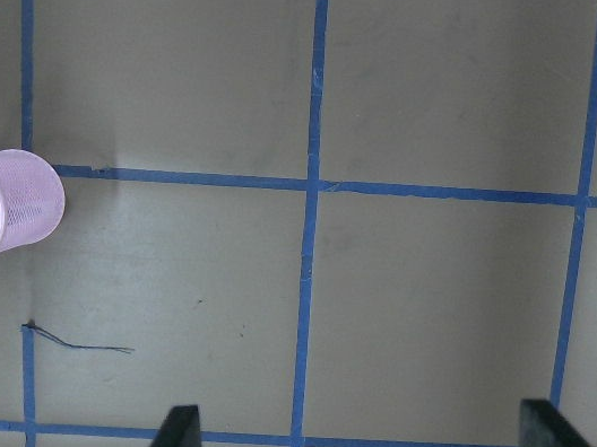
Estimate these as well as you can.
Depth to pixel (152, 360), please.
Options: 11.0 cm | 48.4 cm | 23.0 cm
48.4 cm
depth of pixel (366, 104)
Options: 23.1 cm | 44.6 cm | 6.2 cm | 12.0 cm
44.6 cm
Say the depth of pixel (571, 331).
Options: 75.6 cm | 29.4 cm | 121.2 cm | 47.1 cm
47.1 cm
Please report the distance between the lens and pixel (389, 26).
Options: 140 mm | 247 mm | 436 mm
436 mm
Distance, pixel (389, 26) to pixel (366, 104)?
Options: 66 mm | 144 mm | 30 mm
66 mm
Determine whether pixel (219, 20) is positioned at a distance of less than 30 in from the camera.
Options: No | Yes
Yes
